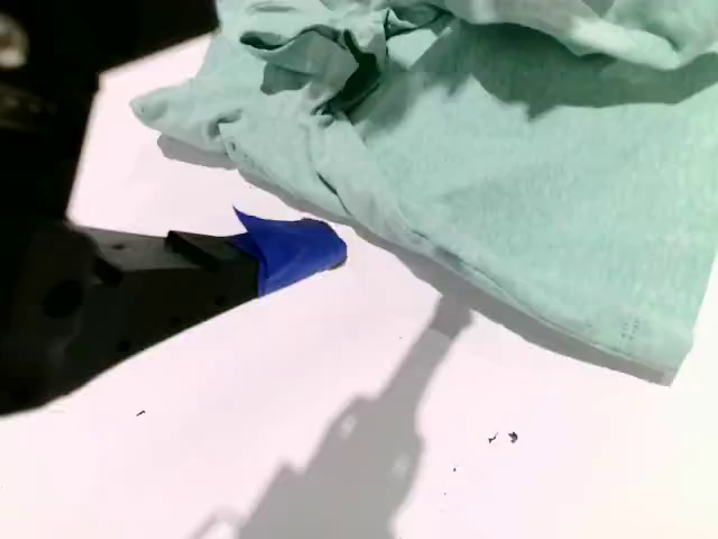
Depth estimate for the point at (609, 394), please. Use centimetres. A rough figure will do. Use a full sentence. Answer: Relative to the camera, the point at (609, 394) sits at a depth of 12 centimetres.
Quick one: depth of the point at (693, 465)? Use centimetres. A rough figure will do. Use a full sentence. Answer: The z-distance from the camera to the point at (693, 465) is 11 centimetres.
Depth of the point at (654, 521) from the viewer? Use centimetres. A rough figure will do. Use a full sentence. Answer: The z-distance from the camera to the point at (654, 521) is 11 centimetres.
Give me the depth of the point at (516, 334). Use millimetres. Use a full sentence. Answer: Along the camera's viewing axis, the point at (516, 334) is 142 millimetres out.
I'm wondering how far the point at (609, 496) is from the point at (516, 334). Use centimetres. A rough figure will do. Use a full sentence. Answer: The direct distance between the point at (516, 334) and the point at (609, 496) works out to 5 centimetres.
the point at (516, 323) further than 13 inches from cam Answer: Nope.
